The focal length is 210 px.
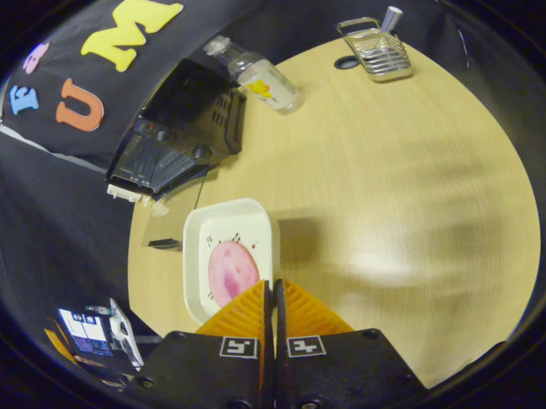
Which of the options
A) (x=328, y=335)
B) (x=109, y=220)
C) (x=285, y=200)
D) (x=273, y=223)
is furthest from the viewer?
(x=109, y=220)

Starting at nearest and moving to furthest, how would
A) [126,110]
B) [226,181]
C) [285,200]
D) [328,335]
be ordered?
[328,335], [285,200], [226,181], [126,110]

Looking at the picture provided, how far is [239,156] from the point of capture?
373 millimetres

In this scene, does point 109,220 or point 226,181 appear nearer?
point 226,181

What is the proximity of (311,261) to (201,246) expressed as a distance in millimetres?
127

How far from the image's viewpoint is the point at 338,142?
0.246 meters

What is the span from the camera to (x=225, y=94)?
37.3 centimetres

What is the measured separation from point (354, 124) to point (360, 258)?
18.9 centimetres

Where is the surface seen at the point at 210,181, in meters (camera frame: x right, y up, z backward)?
(-0.132, 0.053, -0.411)

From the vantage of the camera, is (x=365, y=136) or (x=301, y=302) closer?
(x=301, y=302)

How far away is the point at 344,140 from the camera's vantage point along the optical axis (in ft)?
0.791

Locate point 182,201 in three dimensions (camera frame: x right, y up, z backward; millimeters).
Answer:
(-220, 9, -465)

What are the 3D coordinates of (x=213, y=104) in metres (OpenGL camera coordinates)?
(-0.113, 0.219, -0.338)

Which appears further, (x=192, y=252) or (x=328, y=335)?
(x=192, y=252)

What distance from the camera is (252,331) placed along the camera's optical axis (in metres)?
0.081

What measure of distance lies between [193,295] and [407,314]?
0.228 meters

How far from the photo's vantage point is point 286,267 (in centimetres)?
24.1

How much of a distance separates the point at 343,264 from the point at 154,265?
566 mm

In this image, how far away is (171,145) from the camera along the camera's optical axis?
0.952 ft

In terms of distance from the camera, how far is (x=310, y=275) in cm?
21.8

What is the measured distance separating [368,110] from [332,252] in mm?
212

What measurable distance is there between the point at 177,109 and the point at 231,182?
178mm

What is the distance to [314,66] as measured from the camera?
12.65 inches
